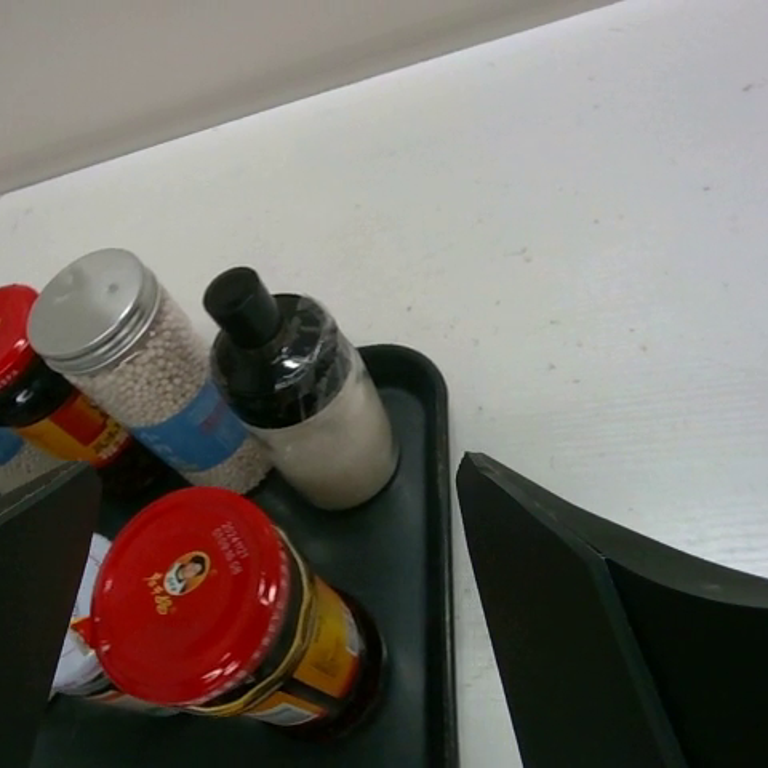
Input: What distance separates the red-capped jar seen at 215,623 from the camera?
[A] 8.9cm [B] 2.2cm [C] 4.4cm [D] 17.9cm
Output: D
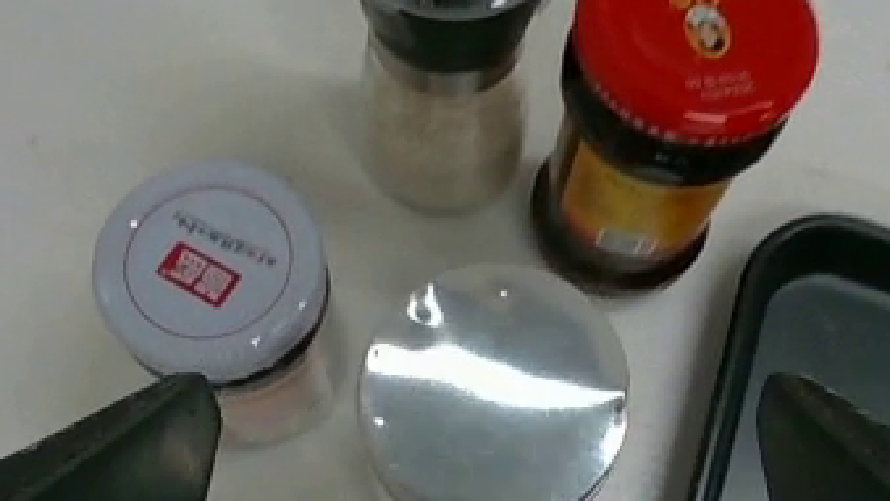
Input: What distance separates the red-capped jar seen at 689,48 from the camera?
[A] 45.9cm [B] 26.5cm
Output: B
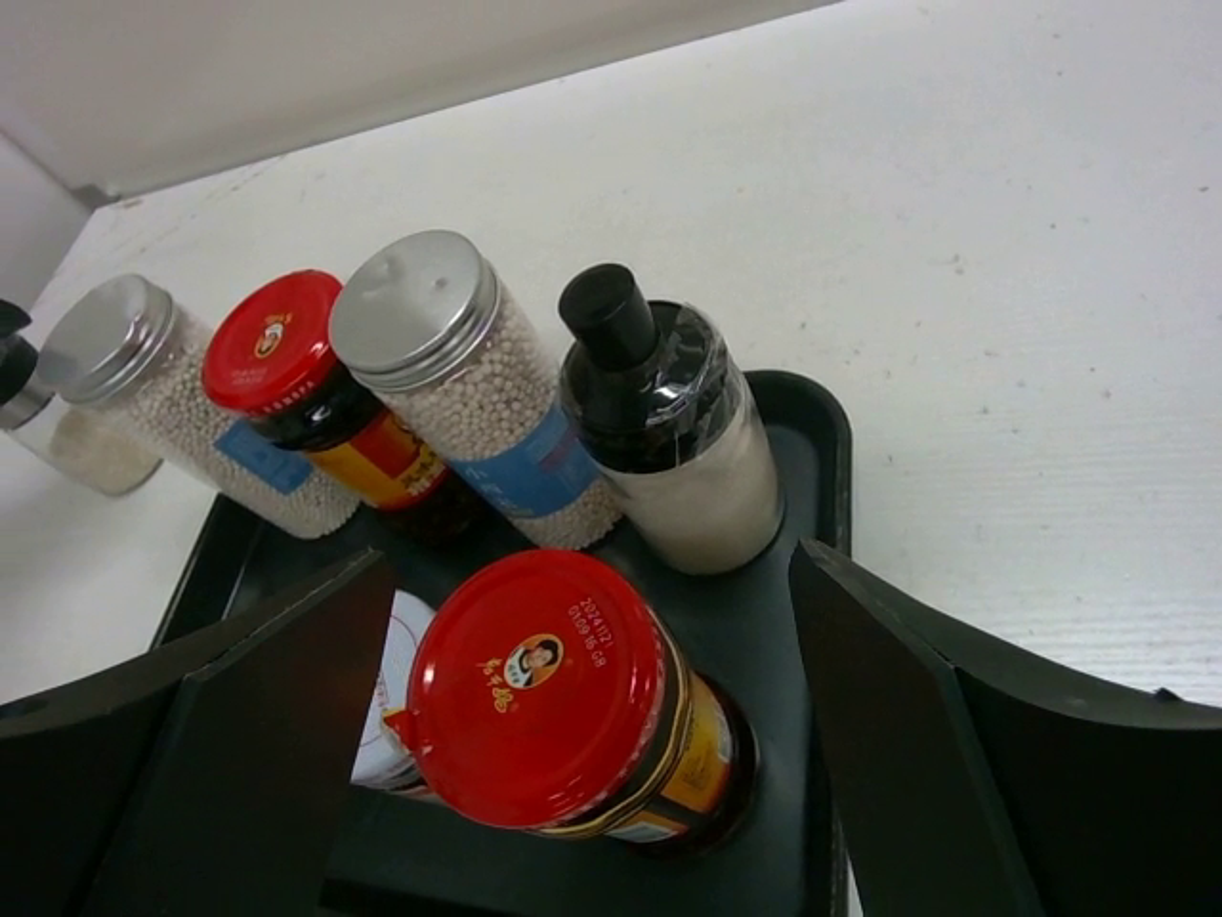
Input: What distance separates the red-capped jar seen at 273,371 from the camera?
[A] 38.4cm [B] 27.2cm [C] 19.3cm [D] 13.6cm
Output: B
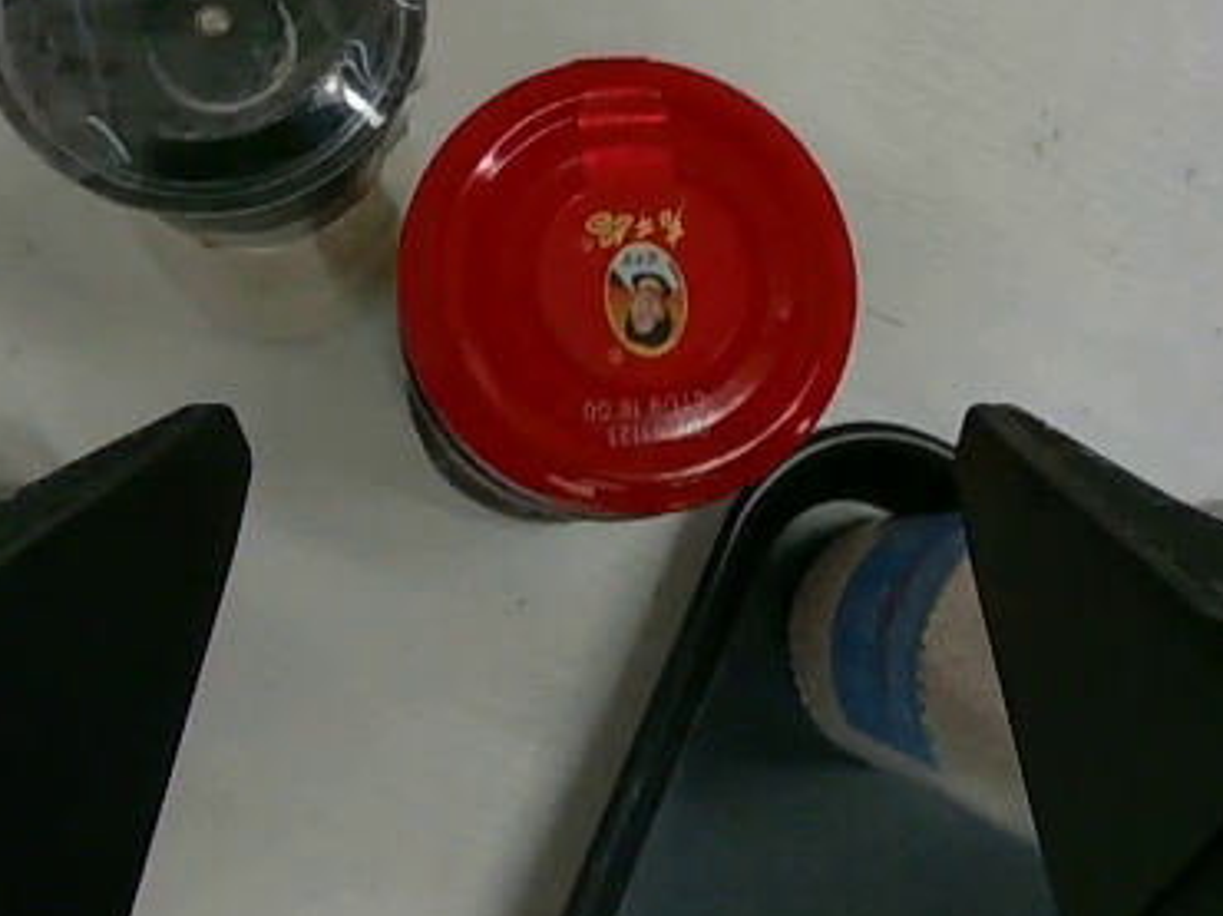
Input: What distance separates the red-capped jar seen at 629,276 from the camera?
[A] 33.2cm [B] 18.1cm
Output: B
